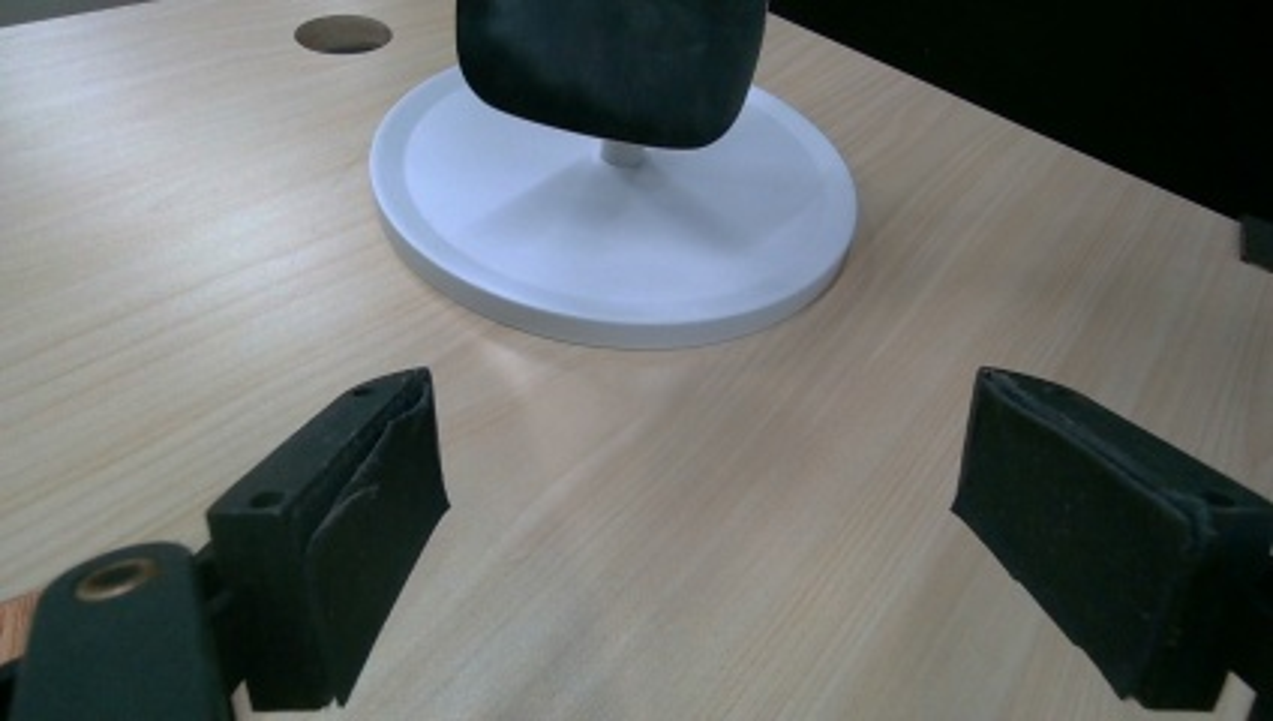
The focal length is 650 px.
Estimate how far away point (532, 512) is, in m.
0.18
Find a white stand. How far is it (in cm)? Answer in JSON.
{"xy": [619, 247], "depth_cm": 24.4}
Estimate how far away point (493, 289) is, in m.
0.22
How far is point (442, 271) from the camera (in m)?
0.23
